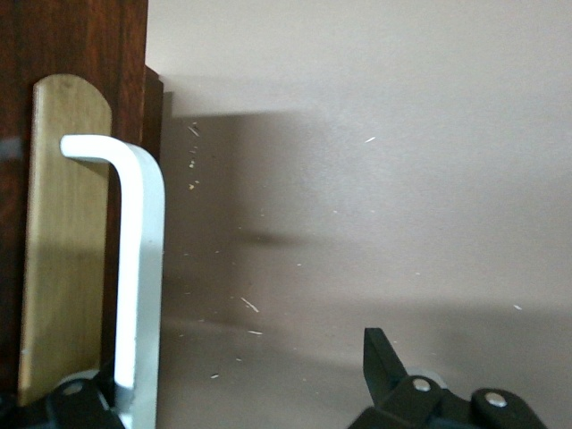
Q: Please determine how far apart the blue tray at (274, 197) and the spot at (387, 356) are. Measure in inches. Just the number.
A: Blue tray not found.
Q: Assess if the spot at (60, 117) is at a larger distance from the camera than the spot at (279, 322). Return a boolean.
A: False
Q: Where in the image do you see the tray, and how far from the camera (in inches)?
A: No tray in view.
Q: From this vantage point, how far off is the handle (inches)? Just the number.
A: 4.3
Q: What's the camera depth reading for the spot at (59, 95) (inches)? Just the number.
A: 4.6
